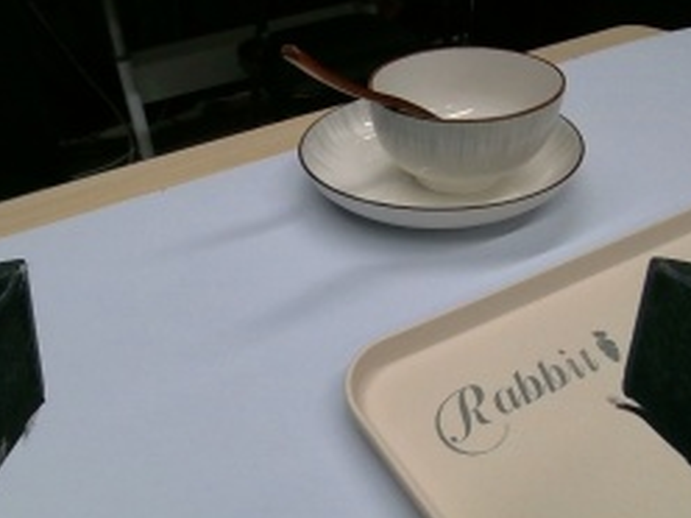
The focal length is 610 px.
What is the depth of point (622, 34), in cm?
68.3
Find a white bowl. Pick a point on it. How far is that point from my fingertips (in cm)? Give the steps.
Where the fingertips would meet: at (341, 318), depth ≈ 11.4 cm
White bowl: at (491, 90), depth ≈ 40.3 cm
Ahead = object depth − fingertip depth = 40.3 − 11.4 = 28.9 cm
Right of the fingertips ≈ 12.5 cm
Down from the fingertips ≈ -13.4 cm
Straight-line distance = √(ahead² + right² + down²) = √(28.9² + 12.5² + (-13.4)²) = 34.2 cm
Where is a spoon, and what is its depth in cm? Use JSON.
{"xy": [299, 59], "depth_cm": 29.1}
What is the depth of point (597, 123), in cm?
46.3
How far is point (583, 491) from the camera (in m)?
0.224
